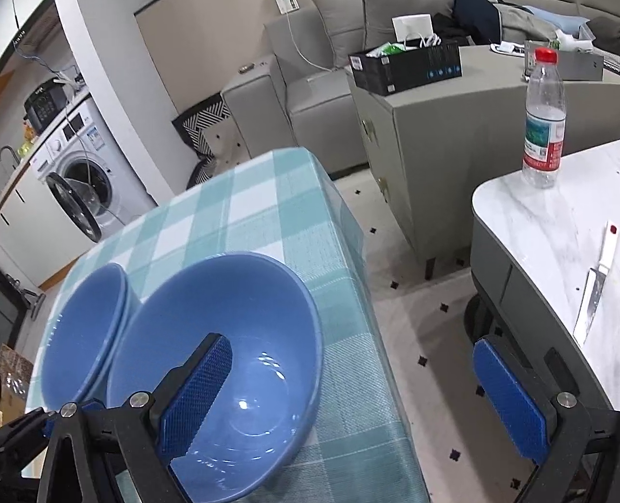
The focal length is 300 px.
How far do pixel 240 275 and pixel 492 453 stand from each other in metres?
0.593

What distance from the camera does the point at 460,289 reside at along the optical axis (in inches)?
26.64

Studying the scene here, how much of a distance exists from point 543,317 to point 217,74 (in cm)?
183.4

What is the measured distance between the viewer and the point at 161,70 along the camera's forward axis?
1370 millimetres

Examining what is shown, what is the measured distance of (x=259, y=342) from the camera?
0.705 ft

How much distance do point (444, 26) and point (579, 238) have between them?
1064 millimetres

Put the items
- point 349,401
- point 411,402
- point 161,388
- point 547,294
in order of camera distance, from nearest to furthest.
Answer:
1. point 161,388
2. point 349,401
3. point 547,294
4. point 411,402

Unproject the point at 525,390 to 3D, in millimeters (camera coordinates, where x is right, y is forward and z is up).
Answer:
(59, 59, -40)

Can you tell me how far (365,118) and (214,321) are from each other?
0.626 metres

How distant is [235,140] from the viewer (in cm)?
176.1

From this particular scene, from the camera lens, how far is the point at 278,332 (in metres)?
0.201

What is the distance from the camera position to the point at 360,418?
17.8cm

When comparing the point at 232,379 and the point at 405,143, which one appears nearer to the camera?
the point at 232,379

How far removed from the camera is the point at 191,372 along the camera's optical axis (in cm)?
8.5

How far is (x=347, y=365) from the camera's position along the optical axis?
0.687 ft

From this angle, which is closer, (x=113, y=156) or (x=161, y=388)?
(x=161, y=388)

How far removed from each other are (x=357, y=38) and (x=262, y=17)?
59.3cm

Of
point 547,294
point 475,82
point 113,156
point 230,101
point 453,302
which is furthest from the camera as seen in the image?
point 113,156

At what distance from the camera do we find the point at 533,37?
65.9 centimetres

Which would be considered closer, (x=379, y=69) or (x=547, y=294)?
(x=547, y=294)

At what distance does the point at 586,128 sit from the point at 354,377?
685 millimetres

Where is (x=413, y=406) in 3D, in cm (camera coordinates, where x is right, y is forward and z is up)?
(21.0, 53.9, -33.3)

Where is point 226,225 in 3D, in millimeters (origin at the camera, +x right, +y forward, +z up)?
(-118, 403, 36)
